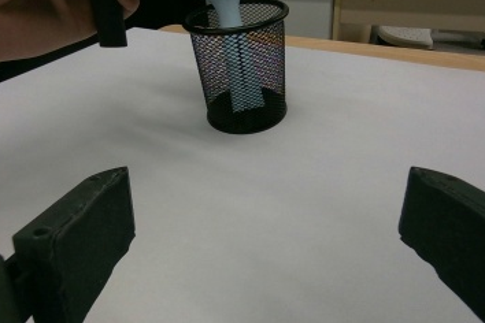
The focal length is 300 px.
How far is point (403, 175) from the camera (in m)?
0.218
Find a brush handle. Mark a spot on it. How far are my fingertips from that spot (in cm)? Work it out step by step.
Where the fingertips would meet: pixel (262, 177), depth ~ 11.2 cm
Brush handle: pixel (107, 40), depth ~ 25.6 cm
Forward = object depth - fingertip depth = 25.6 - 11.2 = 14.4 cm
Right of the fingertips ~ -12.3 cm
Down from the fingertips ~ -11.0 cm
Total distance = sqrt(forward**2 + right**2 + down**2) = sqrt(14.4**2 + (-12.3)**2 + (-11.0)**2) = 21.9 cm
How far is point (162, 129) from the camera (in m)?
0.307
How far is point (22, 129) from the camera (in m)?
0.344
